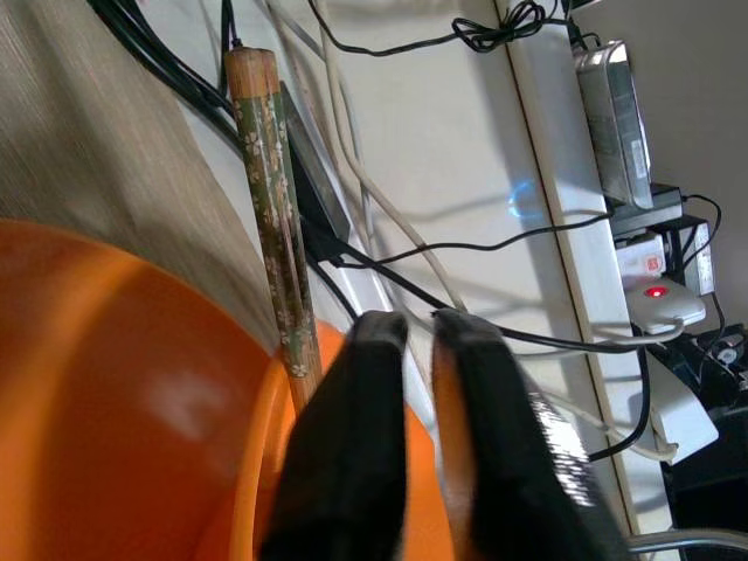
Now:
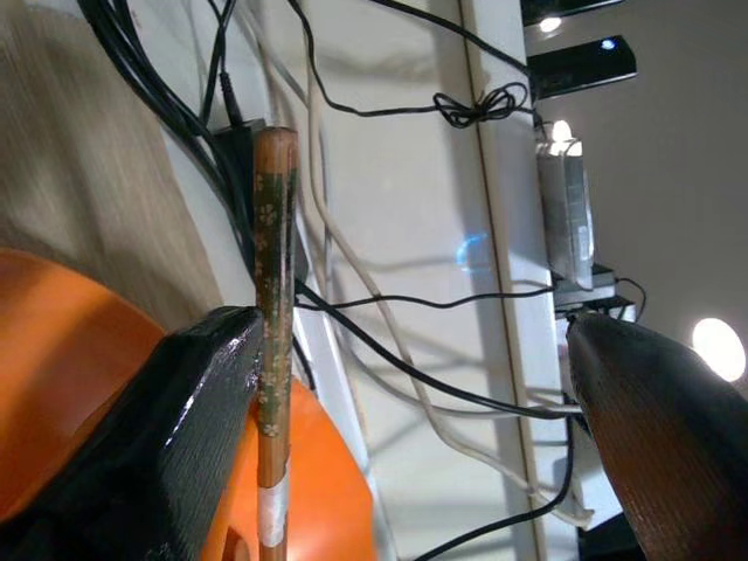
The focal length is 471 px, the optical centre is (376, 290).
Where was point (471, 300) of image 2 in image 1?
[521, 238]
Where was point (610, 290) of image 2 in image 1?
[677, 210]
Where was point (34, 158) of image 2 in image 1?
[51, 140]
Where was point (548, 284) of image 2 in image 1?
[603, 210]
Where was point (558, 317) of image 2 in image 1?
[619, 246]
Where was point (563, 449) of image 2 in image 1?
[638, 383]
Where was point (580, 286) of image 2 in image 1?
[639, 208]
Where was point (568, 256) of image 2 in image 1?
[622, 176]
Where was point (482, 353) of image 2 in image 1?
[539, 293]
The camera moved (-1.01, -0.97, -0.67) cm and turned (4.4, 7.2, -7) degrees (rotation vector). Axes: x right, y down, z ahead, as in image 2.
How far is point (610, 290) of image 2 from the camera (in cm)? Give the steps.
Match in image 1: (677, 210)
Lens distortion: small
Corrected for the turn = (677, 210) rotated by (-4.4, -7.2, 7) degrees = (603, 282)
Disparity in y = 282 - 290 = -8 px, too small to triangulate
Estimated depth ≈ 49.0 cm
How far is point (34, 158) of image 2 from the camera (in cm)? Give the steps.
Match in image 1: (51, 140)
Lens distortion: small
Corrected for the turn = (51, 140) rotated by (-4.4, -7.2, 7) degrees = (-14, 122)
Disparity in x = -14 - 34 = -48 px
Pixels from centre = -14 - 376 = -390 px
Depth = (focal length * move right - pixels from centre * move ahead) / disparity = (471 * (-1.01) - (-390) * (-0.67)) / (-48) = (-475.71 - 261.3) / (-48) = -737.01 / (-48) = 15.4 cm
